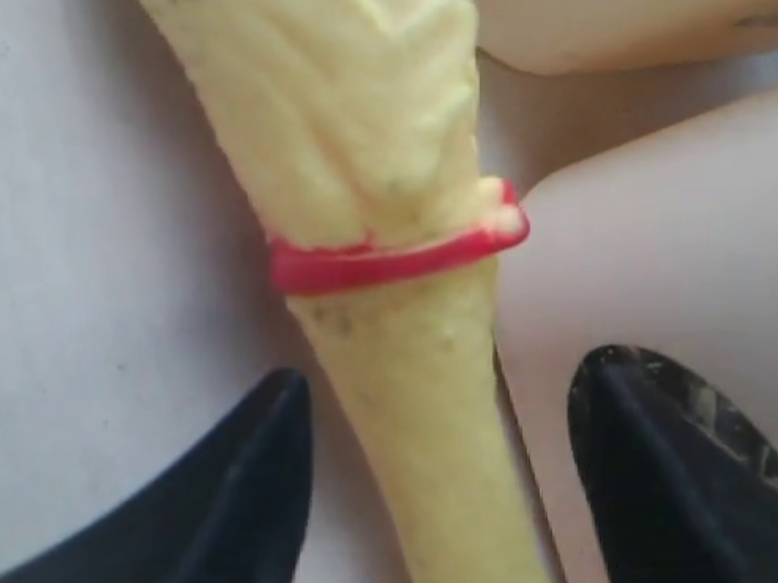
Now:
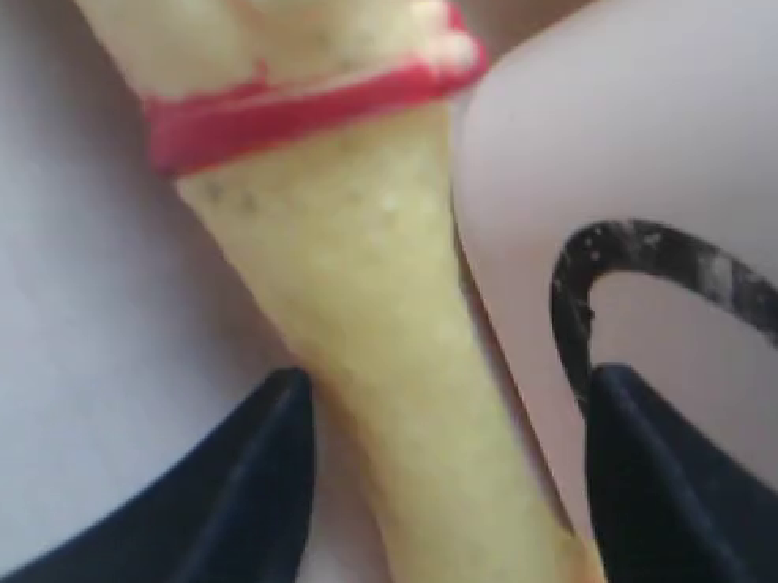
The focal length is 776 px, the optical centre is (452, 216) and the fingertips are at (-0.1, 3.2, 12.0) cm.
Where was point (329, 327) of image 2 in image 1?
[396, 426]
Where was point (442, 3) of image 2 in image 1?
[499, 181]
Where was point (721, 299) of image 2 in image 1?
[707, 423]
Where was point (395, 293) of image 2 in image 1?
[449, 403]
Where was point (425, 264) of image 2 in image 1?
[472, 381]
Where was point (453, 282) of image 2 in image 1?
[492, 395]
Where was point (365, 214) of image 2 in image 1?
[430, 339]
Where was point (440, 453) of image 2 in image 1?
[473, 535]
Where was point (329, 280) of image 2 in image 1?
[399, 388]
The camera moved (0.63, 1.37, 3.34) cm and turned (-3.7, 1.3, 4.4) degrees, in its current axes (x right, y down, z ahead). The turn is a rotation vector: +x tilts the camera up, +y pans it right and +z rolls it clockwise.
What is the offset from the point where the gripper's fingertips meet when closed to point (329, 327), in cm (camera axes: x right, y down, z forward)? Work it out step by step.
In image 1: (396, 426)
Lens distortion: small
With the camera's turn undone = (396, 426) rotated by (3.7, -1.3, -4.4) degrees = (393, 378)
Disparity in x = 393 - 329 = 64 px
Pixels from centre = 393 - 452 = -59 px
Depth = (focal length * move right - pixels from centre * move ahead) / disparity = (776 * 0.63 - (-59) * 3.34) / 64 = (488.88 - (-197.06)) / 64 = 685.94 / 64 = 10.7 cm
Right of the camera = (x - centre x) * depth / focal length = (329 - 452) * 10.7 / 776 = -1.7 cm
Down from the camera = (y - centre y) * depth / focal length = (327 - 216) * 10.7 / 776 = 1.5 cm
Offset = (right, down, depth) - fingertips = (-1.7, 1.5, 10.7) - (-0.1, 3.2, 12.0) = (-1.6, -1.7, -1.3) cm
Between the fingers? no
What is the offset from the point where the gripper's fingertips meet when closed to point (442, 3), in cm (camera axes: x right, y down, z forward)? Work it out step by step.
In image 1: (499, 181)
Lens distortion: small
With the camera's turn undone = (499, 181) rotated by (3.7, -1.3, -4.4) degrees = (477, 128)
Disparity in y = 128 - 3 = 125 px
Pixels from centre = 128 - 216 = -88 px
Depth = (focal length * move down - pixels from centre * move ahead) / disparity = (776 * 1.37 - (-88) * 3.34) / 125 = (1063.12 - (-293.92)) / 125 = 1357.04 / 125 = 10.9 cm
Right of the camera = (x - centre x) * depth / focal length = (442 - 452) * 10.9 / 776 = -0.1 cm
Down from the camera = (y - centre y) * depth / focal length = (3 - 216) * 10.9 / 776 = -3.0 cm
Offset = (right, down, depth) - fingertips = (-0.1, -3.0, 10.9) - (-0.1, 3.2, 12.0) = (0.0, -6.2, -1.1) cm
Between the fingers? no
